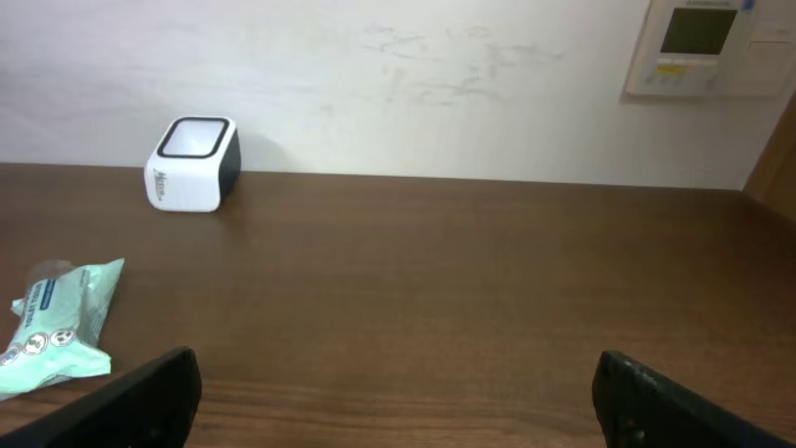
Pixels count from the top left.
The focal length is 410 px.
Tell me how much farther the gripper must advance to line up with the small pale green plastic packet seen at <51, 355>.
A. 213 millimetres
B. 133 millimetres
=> B.
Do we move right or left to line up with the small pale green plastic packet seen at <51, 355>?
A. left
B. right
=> A.
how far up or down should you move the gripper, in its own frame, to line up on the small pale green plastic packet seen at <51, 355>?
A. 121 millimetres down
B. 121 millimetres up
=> A.
